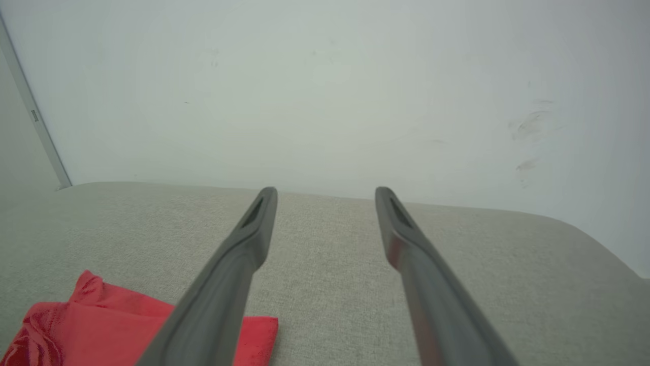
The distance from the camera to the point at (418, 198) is twenty-six inches.
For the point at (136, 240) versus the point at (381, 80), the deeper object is the point at (381, 80).
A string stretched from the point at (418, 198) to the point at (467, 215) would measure nine inches.
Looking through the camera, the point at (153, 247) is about thirteen inches away.
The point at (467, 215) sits sixteen inches from the camera.
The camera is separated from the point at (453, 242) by fourteen inches.
